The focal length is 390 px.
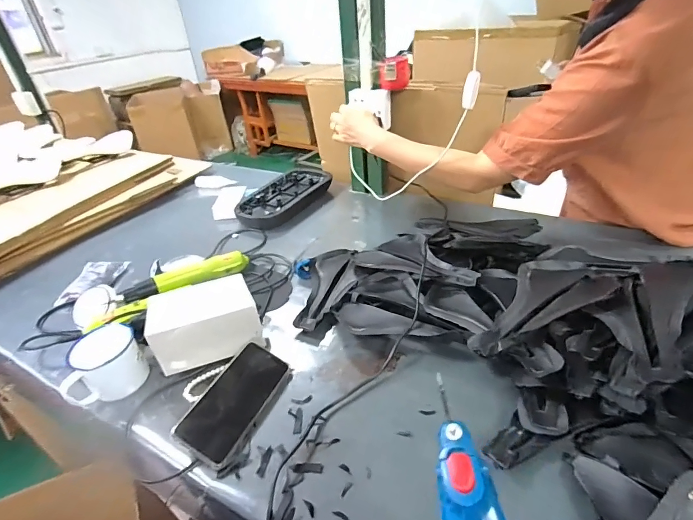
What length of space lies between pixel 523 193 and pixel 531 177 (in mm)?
1728

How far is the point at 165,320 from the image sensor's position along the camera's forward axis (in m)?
0.565

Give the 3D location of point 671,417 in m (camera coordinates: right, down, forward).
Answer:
(0.340, 0.164, 0.403)

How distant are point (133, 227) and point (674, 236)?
1288mm

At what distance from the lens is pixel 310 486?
448mm

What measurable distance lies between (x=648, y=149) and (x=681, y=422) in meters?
0.555

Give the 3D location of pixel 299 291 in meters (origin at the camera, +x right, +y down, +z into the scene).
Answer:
(-0.096, 0.063, 0.780)

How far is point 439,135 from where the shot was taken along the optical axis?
0.941m

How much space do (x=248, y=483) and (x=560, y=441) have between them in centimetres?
38.0

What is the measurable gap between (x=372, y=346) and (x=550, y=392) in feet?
0.830

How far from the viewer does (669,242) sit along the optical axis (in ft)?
2.585

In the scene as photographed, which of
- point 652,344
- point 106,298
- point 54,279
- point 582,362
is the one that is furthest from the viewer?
point 54,279

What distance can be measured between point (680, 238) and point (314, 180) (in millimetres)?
832

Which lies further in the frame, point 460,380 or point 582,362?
point 460,380

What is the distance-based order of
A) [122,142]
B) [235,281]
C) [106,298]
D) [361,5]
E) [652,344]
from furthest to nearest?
[122,142], [361,5], [106,298], [235,281], [652,344]

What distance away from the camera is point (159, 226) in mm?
1111

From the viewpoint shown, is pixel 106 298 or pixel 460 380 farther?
pixel 106 298

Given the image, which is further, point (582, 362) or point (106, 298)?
point (106, 298)

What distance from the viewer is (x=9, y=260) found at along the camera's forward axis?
2.862ft

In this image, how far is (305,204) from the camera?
39.73 inches

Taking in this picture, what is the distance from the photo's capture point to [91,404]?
1.836 feet

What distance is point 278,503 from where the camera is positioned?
1.420ft

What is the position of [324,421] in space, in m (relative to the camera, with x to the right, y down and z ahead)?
(-0.029, 0.215, 0.514)
